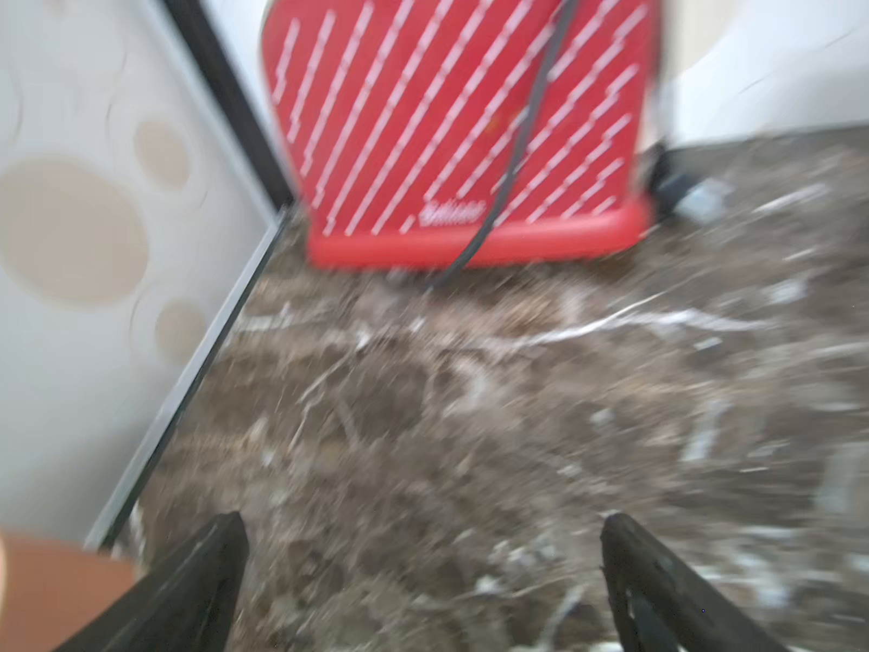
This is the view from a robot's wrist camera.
Input: Shift needed to aim at the red toaster, excluding any forward motion (centimetres)? Return JSON. Positive means right and down.
Output: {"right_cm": 2.2, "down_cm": -8.6}
Input: Distance from the jaw tips to the red toaster along the approach axis (centimetres)? Return JSON.
Output: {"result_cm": 19.7}
